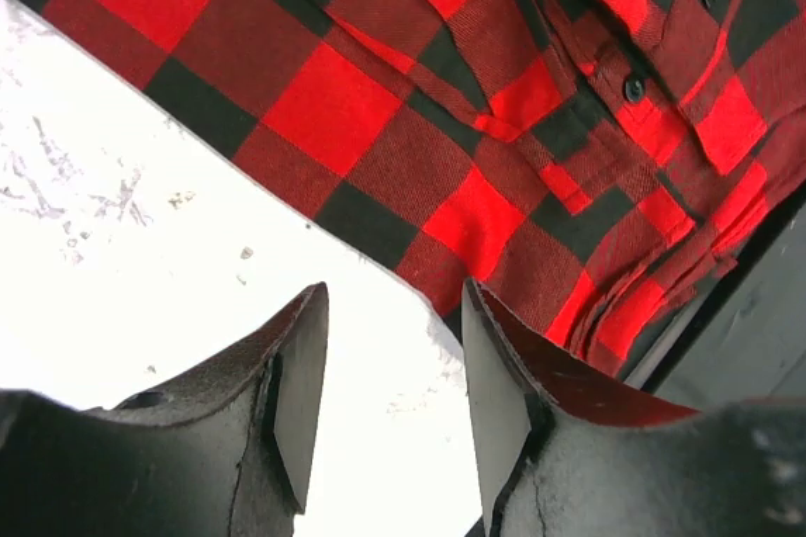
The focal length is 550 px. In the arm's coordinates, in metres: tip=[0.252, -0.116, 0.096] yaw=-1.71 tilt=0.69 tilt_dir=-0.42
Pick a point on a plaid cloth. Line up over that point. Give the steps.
Plaid cloth: pixel (552, 94)
Spot straight below the gripper: (350, 228)
Error right in the image ≈ 0.086 m
Error up in the image ≈ 0.054 m
Image right, in the arm's axes = (cos(yaw), sin(yaw)) = (cos(-1.71), sin(-1.71)) = (-0.139, -0.990)
Image up, in the arm's axes = (-sin(yaw), cos(yaw)) = (0.990, -0.139)
Move = error right * image right + error up * image up = 0.086 * (-0.139, -0.990) + 0.054 * (0.990, -0.139) = (0.042, -0.093) m
Target = tip + move = (0.252, -0.116) + (0.042, -0.093) = (0.294, -0.209) m
Distance to move = sqrt(0.042^2 + (-0.093)^2) = 0.102 m
Already lined up (within 0.02 m)? 0.102 >= 0.02, so no
